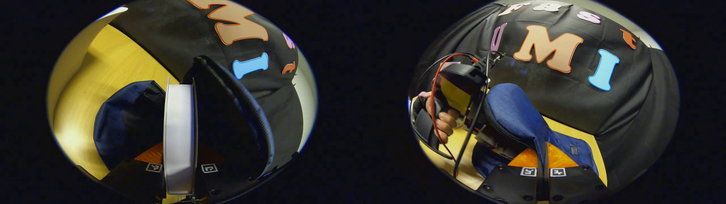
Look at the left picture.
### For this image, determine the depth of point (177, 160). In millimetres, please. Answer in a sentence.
The distance between the lens and point (177, 160) is 84 millimetres.

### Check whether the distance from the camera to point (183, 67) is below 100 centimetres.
yes

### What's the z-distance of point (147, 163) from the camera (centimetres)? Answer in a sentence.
Point (147, 163) has a depth from the camera of 6.6 centimetres.

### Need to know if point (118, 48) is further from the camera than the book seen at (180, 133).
yes

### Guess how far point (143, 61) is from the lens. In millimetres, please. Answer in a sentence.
The range from the camera to point (143, 61) is 314 millimetres.

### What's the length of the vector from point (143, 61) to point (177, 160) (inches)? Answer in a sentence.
Between point (143, 61) and point (177, 160), the distance is 15.2 inches.

